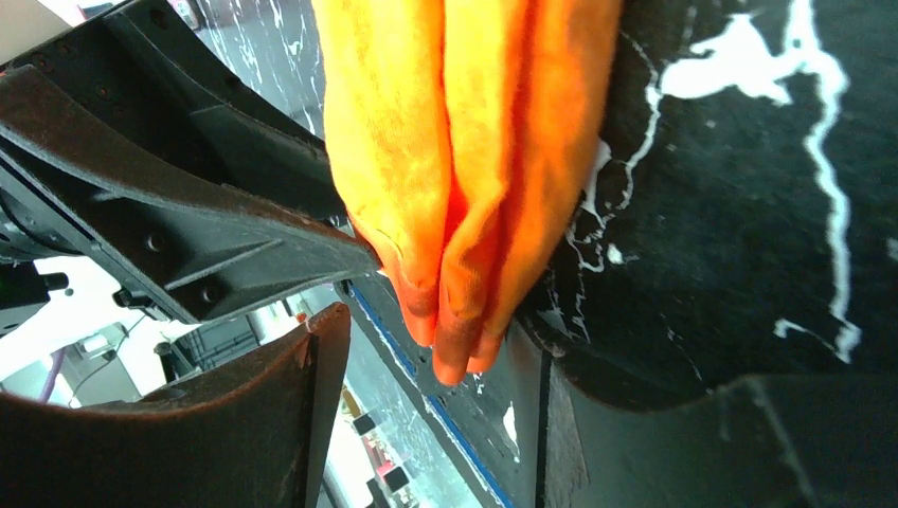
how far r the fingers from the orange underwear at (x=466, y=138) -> 72 mm
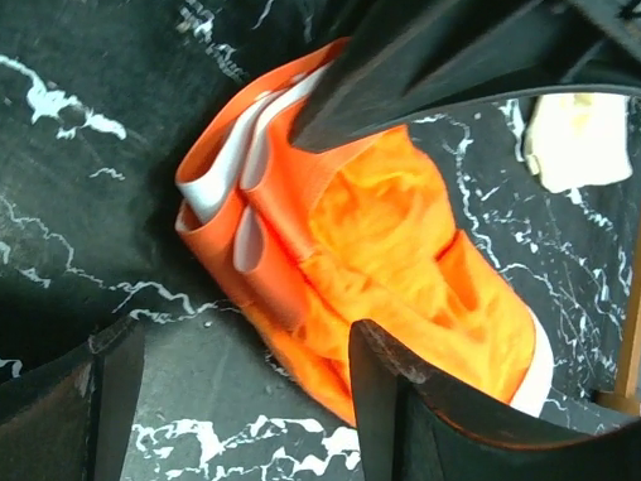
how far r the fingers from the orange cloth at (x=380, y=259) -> 63 mm
